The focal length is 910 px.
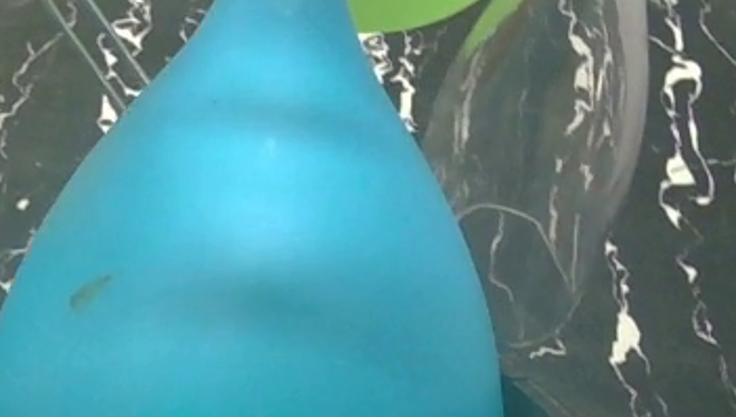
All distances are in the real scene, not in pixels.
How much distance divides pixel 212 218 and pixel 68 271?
1.9cm

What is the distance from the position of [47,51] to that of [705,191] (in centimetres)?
36.7

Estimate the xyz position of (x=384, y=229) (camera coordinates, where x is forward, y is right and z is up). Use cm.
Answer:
(10.0, 0.1, -0.2)

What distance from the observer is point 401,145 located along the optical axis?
10.7cm

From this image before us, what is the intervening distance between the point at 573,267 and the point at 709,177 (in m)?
0.100

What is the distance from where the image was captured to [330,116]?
0.100 metres

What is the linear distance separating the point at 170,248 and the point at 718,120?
0.483 meters

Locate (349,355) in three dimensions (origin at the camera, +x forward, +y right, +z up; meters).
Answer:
(0.094, -0.002, -0.015)

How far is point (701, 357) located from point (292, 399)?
15.05 inches

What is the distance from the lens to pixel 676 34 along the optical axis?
1.850ft

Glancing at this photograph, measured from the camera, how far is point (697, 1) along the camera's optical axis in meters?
0.584

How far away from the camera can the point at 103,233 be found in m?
0.098

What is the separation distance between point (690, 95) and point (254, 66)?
47.7 cm

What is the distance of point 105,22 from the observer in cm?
52.2

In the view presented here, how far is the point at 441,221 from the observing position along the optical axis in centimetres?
10.9

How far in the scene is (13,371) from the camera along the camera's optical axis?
0.323ft

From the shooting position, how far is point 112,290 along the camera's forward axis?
0.094 meters

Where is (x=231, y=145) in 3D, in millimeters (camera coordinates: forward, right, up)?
(97, -15, 7)
